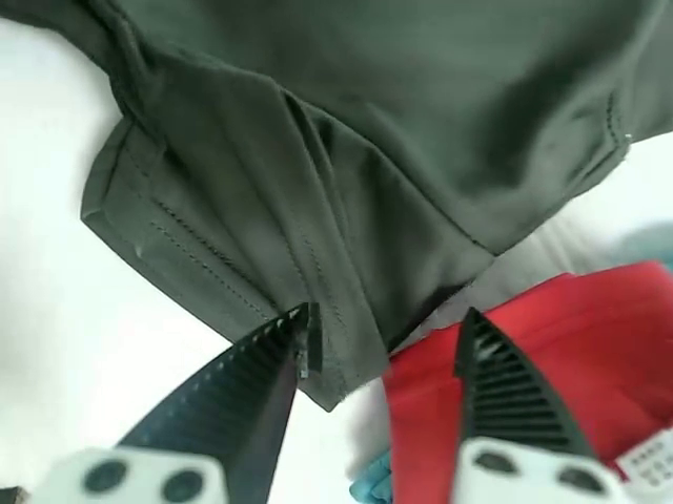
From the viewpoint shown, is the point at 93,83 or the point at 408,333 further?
the point at 408,333

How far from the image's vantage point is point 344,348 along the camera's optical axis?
6.56 inches

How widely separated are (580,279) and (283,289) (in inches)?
3.73

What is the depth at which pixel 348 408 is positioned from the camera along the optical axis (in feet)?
0.589

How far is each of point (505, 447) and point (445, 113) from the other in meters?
0.115

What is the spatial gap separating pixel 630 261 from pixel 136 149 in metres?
0.183

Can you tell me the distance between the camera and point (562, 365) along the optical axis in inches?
5.59

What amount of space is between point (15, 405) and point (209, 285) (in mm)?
75

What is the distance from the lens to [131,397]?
16.2 cm

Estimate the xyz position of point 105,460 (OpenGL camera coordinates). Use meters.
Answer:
(-0.037, -0.032, -0.072)

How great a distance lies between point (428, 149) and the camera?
0.159m

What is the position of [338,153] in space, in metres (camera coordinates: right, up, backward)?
(-0.003, 0.032, -0.154)

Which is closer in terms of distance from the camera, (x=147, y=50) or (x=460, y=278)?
(x=147, y=50)

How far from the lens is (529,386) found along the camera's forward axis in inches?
3.66

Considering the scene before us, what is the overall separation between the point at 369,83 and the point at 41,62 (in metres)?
0.097

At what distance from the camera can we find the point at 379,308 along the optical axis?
0.168 m

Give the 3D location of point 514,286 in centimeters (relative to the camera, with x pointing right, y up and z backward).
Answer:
(6.3, -1.3, -18.0)

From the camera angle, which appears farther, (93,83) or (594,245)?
(594,245)

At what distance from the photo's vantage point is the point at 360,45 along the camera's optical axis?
149mm

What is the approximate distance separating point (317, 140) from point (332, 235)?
31 mm

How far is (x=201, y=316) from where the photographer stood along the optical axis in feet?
0.528
